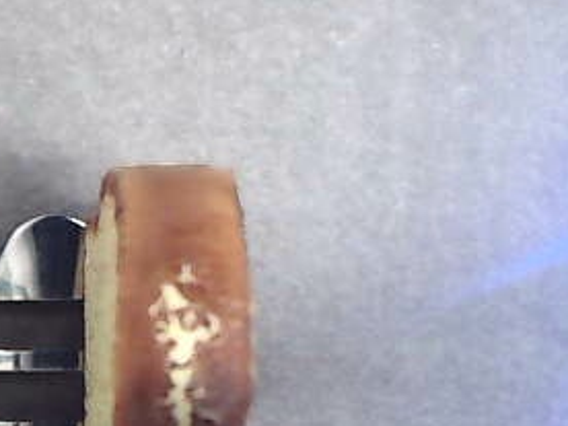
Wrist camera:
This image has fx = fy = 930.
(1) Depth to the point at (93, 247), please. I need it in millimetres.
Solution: It's 171 mm away.
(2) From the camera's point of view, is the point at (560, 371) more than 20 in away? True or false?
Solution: False
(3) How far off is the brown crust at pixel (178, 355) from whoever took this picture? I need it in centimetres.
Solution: 10 cm or so.
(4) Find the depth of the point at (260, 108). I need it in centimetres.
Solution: Approximately 26 cm.
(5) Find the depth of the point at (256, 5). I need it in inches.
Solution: Roughly 10 in.
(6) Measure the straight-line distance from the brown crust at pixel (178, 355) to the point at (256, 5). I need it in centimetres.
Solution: I'd say 18 cm.
